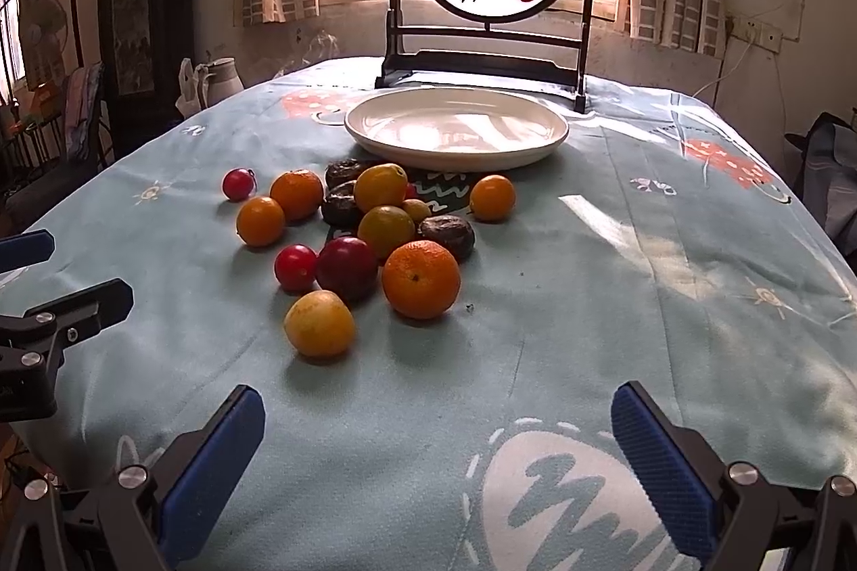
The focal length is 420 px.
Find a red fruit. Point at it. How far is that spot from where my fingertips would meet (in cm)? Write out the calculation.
Where the fingertips would meet: at (444, 382), depth ≈ 12.9 cm
Red fruit: at (295, 267), depth ≈ 25.4 cm
Ahead = object depth - fingertip depth = 25.4 - 12.9 = 12.5 cm
Right of the fingertips ≈ -9.3 cm
Down from the fingertips ≈ -3.7 cm
Total distance = sqrt(ahead^2 + right^2 + down^2) = sqrt(12.5^2 + (-9.3)^2 + (-3.7)^2) = 16.0 cm
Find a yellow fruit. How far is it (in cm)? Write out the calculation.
Location: (319, 322)
Edges: (300, 297), (340, 356)
Span in the image = sqrt((340 - 300)^2 + (356 - 297)^2) = 71 px
True span ≈ 3.8 cm
Distance from the camera = focal length * true span / span in the image = 420 * 3.8 / 71 = 22.5 cm
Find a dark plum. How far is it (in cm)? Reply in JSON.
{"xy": [346, 267], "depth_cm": 24.3}
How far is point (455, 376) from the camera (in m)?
0.207
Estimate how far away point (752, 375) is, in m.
0.189
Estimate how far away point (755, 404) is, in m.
0.173
